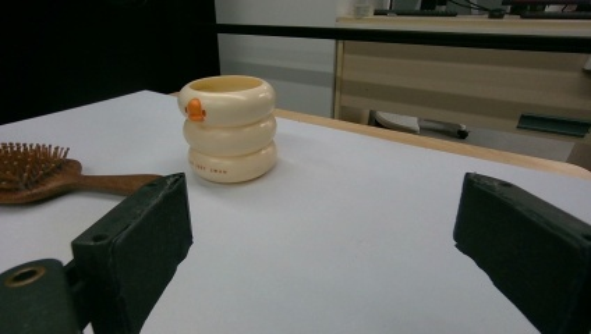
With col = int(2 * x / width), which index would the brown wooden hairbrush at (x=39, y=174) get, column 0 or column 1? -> column 0
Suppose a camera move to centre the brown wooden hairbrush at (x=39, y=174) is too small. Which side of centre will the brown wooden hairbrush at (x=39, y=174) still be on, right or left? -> left
